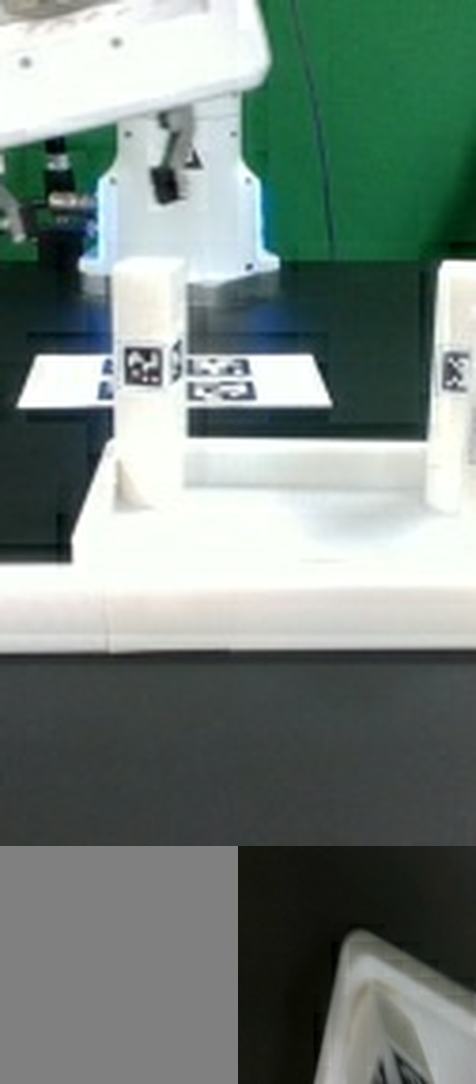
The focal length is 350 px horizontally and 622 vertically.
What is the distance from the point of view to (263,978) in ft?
0.722

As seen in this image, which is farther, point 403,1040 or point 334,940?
point 334,940

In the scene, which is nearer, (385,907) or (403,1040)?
(403,1040)

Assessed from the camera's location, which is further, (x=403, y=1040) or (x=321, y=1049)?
(x=321, y=1049)

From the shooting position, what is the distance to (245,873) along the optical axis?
20.7 centimetres

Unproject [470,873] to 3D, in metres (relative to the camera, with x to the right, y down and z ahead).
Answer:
(0.073, -0.033, 0.222)

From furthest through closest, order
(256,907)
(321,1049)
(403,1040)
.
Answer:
(321,1049) → (256,907) → (403,1040)

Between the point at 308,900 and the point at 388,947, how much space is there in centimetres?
5.2

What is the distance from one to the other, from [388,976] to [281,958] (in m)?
0.065

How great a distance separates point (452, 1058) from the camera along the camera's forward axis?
0.809ft

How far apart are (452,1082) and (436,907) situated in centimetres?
7.6

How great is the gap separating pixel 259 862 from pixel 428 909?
0.103m

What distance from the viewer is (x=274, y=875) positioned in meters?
0.209

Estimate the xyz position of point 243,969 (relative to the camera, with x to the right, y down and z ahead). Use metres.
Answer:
(-0.067, 0.002, 0.217)

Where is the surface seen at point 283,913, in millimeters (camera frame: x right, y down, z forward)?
(-43, -17, 214)

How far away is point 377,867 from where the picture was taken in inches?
8.47

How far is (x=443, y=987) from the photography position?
232 mm

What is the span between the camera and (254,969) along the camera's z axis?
21.8cm

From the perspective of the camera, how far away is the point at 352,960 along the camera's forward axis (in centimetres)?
21.6

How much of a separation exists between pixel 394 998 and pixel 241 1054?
9.8 cm

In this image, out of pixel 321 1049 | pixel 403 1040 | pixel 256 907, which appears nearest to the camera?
pixel 403 1040

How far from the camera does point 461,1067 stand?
249 millimetres

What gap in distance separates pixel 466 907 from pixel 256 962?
0.133 metres
